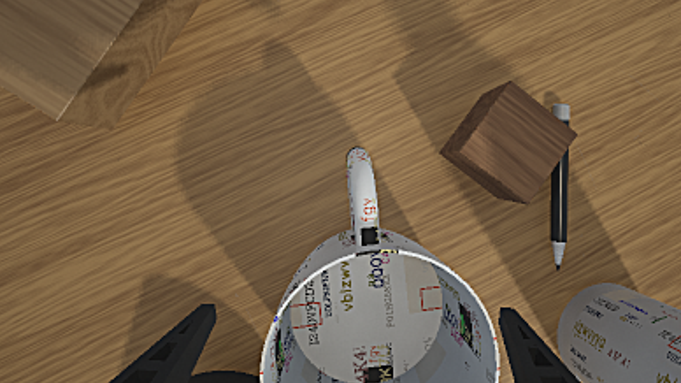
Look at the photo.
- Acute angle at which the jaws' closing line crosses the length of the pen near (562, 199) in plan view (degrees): 89
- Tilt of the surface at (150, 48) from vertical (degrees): 0
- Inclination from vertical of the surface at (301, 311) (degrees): 89
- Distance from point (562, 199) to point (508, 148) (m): 0.062
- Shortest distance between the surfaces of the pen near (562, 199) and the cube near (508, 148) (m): 0.006
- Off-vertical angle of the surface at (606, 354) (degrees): 0
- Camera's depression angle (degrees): 87
